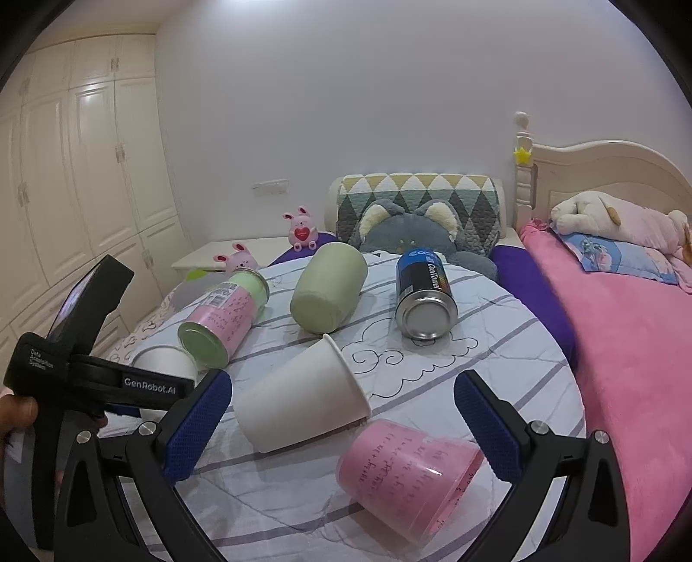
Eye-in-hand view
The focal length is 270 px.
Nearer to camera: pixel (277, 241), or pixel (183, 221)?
pixel (277, 241)
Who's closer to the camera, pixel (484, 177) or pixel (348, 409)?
pixel (348, 409)
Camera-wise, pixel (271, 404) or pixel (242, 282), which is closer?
pixel (271, 404)
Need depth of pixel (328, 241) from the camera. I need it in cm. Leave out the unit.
101.7
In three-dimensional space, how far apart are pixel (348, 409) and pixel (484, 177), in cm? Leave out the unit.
109.1
